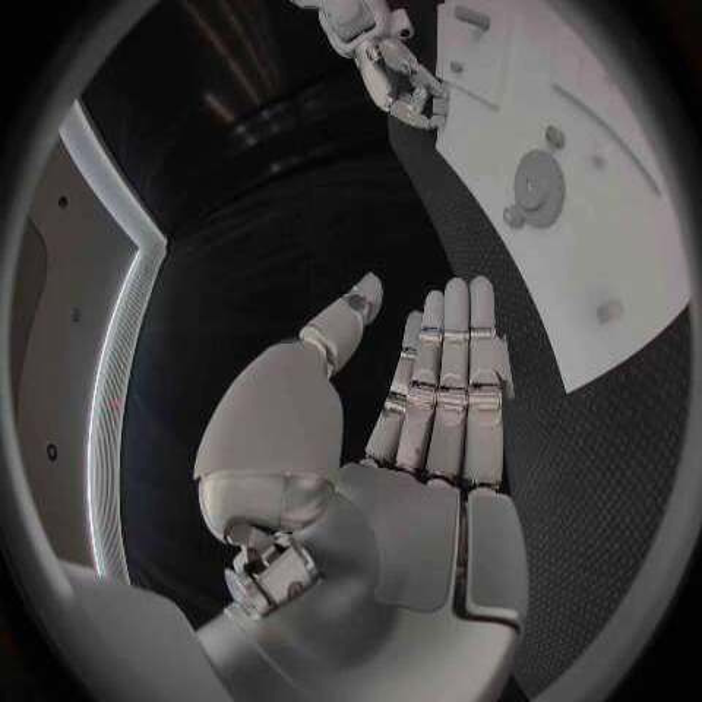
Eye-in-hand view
Prompt: Depth of the surface at column 467, row 161 from the viewer?
[A] 15.1 centimetres
[B] 21.3 centimetres
Response: B

Prompt: What's the length of the vector from the surface at column 360, row 265 to the surface at column 306, row 193?
[A] 61.5 centimetres
[B] 103.0 centimetres
Response: A

Prompt: For this image, determine the depth of the surface at column 360, row 265.
[A] 51.5 centimetres
[B] 36.6 centimetres
[C] 101.9 centimetres
[D] 72.5 centimetres
Response: D

Prompt: The surface at column 253, row 266 to the surface at column 467, row 161, how far?
[A] 56.1 centimetres
[B] 34.2 centimetres
[C] 92.0 centimetres
Response: C

Prompt: the surface at column 253, row 266 vs the surface at column 484, row 253, which is further away
[A] the surface at column 253, row 266
[B] the surface at column 484, row 253
Response: A

